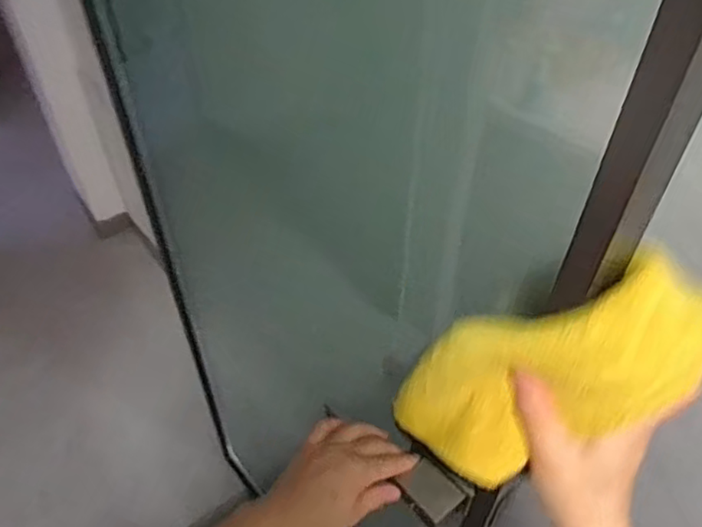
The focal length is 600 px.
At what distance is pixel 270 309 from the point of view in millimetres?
1600

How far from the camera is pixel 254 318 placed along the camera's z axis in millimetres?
1599

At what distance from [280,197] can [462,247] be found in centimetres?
47.1

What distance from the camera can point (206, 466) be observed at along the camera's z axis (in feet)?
6.272

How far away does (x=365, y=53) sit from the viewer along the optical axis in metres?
1.281

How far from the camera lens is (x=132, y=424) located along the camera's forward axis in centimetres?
184.8

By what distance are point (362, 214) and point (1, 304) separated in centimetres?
127.2

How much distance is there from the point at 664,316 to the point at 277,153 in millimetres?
1190

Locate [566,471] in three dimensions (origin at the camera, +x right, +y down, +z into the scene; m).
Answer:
(0.131, 0.127, 0.380)

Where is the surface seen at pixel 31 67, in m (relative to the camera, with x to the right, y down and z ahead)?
(-0.977, -0.599, 1.759)

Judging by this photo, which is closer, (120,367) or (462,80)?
(462,80)

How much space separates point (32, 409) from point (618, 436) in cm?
186.5

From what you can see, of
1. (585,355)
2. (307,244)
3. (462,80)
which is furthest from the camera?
(307,244)

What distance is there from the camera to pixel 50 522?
1681 mm

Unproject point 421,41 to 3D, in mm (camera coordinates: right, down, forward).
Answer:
(141, -450, 1239)

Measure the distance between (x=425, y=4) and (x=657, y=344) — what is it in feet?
3.279

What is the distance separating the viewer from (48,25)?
5.588ft

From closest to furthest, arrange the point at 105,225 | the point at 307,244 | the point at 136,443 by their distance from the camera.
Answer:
1. the point at 307,244
2. the point at 136,443
3. the point at 105,225

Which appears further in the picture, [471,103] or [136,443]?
[136,443]

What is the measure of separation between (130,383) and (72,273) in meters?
0.467

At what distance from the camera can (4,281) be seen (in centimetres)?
194.9

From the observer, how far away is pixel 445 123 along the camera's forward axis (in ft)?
4.469

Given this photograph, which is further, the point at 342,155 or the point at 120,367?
the point at 120,367
